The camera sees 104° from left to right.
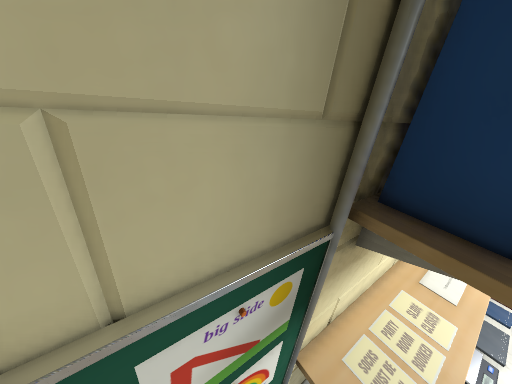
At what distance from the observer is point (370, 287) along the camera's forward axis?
705 mm

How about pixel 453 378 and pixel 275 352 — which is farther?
pixel 453 378

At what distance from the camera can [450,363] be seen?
1.683ft

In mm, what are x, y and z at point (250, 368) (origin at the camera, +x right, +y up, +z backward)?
(-9, -285, -322)

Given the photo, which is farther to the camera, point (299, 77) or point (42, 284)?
point (299, 77)

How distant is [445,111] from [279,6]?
0.814 feet

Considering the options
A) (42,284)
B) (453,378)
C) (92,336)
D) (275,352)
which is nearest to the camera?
(42,284)

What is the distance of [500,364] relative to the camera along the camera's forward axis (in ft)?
3.333

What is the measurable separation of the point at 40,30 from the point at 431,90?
0.357 meters

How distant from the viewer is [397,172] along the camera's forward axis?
0.297 metres

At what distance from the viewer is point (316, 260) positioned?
300 millimetres

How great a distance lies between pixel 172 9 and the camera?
0.097 m

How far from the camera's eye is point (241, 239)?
198 mm

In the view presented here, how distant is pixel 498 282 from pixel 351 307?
52.0 cm

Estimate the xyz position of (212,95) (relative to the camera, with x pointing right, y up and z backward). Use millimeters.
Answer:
(-27, 61, -125)

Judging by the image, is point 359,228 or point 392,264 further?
point 392,264

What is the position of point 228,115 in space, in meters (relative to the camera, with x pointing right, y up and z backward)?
(-0.019, 0.054, -0.141)

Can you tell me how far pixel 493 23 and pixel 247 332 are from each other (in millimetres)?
443

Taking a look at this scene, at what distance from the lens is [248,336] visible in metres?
0.269

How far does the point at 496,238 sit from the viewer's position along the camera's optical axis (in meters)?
0.229

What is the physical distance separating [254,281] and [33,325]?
16.7cm

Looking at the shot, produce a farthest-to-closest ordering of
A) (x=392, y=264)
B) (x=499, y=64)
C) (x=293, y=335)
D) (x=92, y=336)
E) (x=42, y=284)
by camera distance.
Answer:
(x=392, y=264) → (x=293, y=335) → (x=499, y=64) → (x=92, y=336) → (x=42, y=284)
